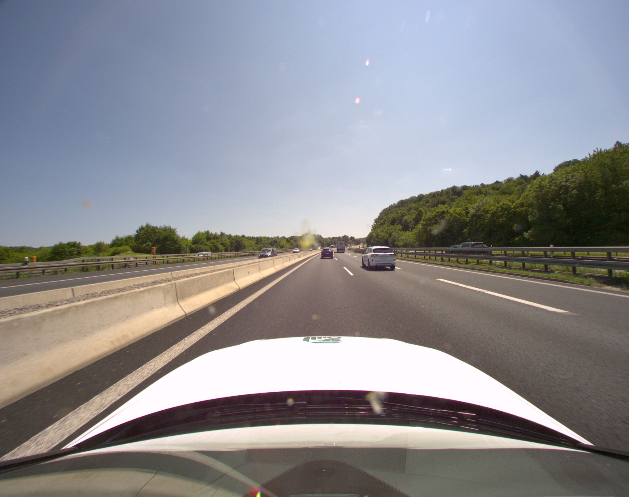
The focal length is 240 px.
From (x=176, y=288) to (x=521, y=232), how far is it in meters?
63.0

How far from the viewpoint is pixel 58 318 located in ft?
9.80

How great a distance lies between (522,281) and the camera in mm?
10325

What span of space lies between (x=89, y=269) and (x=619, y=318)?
101 feet

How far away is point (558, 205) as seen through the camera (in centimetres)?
3965

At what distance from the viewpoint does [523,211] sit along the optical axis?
47.8 meters

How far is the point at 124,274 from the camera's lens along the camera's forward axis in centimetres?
1664

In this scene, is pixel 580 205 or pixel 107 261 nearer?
pixel 107 261

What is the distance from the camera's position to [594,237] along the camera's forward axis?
37.7 metres

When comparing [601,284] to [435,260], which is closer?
[601,284]

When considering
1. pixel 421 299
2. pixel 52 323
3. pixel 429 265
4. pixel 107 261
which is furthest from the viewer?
pixel 107 261

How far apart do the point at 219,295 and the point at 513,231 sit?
61.5m

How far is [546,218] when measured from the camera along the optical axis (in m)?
42.4

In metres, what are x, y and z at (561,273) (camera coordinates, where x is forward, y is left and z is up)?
(10.62, -10.95, -1.15)

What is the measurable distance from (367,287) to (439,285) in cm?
299

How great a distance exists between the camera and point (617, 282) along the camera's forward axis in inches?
359

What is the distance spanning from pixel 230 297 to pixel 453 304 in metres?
6.52

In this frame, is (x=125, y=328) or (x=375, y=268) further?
(x=375, y=268)

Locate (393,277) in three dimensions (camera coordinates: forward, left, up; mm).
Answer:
(11786, -3755, -1531)

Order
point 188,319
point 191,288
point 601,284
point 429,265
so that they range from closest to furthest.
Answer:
point 188,319 < point 191,288 < point 601,284 < point 429,265

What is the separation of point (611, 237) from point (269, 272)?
52625 mm

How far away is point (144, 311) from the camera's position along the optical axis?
174 inches

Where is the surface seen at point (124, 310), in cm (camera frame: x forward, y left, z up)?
(401, 332, -108)
